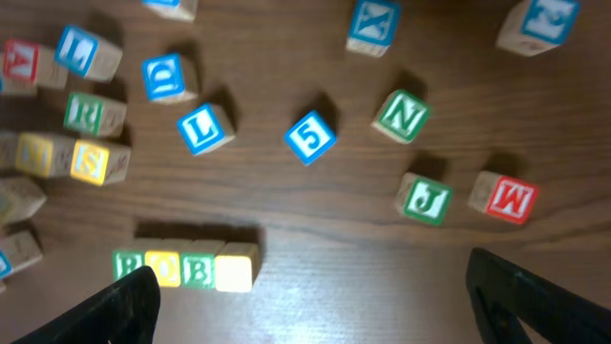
**Question:** Which arrow key, left or right, moves a cursor on this image from the yellow cube located at (162, 261) toward the B-sided cube located at (539, 20)? Format: JSON
**Answer:** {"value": "right"}

**Question:** To wedge a folded napkin into the gap between the B-sided cube located at (539, 20) and the yellow cube located at (162, 261), which side of the yellow cube located at (162, 261) should it go against, from the camera's view: left or right? Format: JSON
**Answer:** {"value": "right"}

